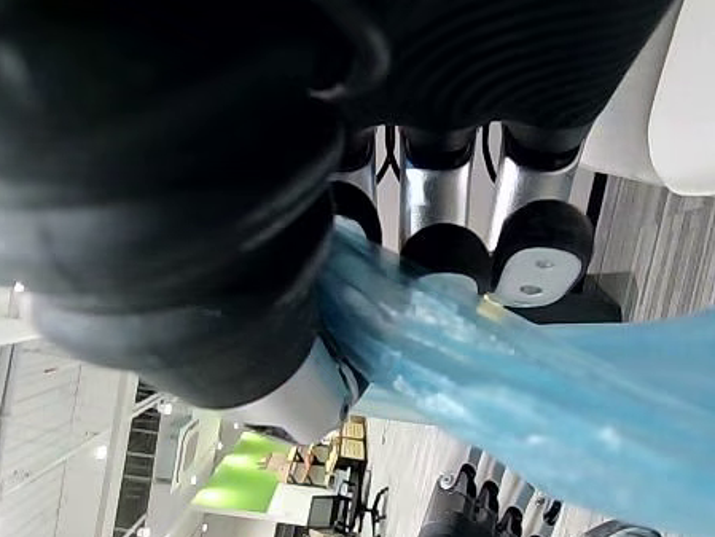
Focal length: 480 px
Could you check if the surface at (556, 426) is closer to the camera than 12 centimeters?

Yes

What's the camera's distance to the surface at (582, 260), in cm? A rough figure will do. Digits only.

11

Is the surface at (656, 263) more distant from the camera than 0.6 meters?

Yes

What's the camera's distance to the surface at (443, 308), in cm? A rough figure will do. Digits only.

10

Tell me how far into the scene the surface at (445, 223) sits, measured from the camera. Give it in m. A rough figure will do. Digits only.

0.12

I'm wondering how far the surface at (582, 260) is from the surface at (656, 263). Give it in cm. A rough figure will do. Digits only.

137

